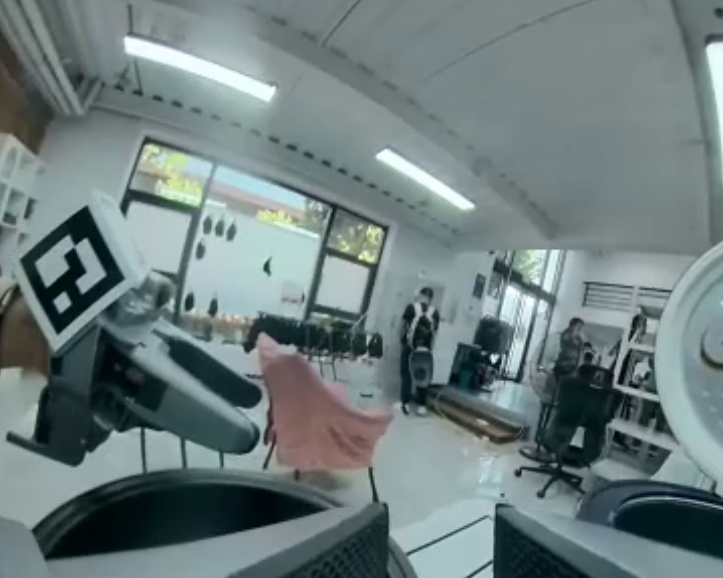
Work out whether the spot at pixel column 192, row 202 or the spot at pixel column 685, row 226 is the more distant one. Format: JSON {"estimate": "spot at pixel column 192, row 202"}
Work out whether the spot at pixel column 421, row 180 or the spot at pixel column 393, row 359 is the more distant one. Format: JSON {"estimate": "spot at pixel column 393, row 359"}
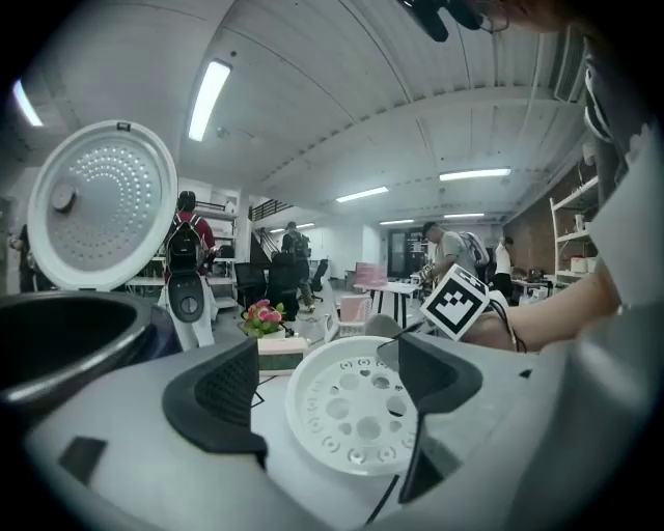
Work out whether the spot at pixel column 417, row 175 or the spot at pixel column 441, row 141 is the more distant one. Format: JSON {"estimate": "spot at pixel column 417, row 175"}
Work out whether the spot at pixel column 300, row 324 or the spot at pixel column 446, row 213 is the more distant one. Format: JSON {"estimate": "spot at pixel column 446, row 213"}
